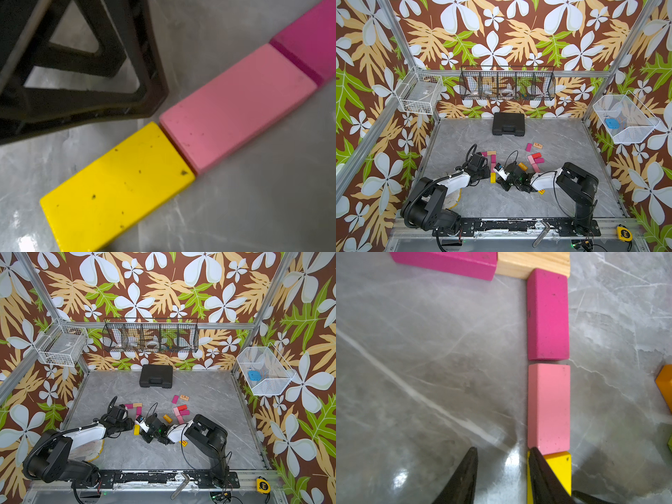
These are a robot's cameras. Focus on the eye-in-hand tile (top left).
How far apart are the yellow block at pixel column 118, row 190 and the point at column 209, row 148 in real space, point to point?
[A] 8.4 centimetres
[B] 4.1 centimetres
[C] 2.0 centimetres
B
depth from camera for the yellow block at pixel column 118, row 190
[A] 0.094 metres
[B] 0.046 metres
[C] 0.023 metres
A
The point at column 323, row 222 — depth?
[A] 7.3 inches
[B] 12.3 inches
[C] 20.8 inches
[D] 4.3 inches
D
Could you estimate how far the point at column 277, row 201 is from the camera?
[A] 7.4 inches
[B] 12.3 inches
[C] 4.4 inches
C
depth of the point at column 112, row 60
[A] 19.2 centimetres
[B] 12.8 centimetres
B
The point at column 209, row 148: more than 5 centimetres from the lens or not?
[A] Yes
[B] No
A
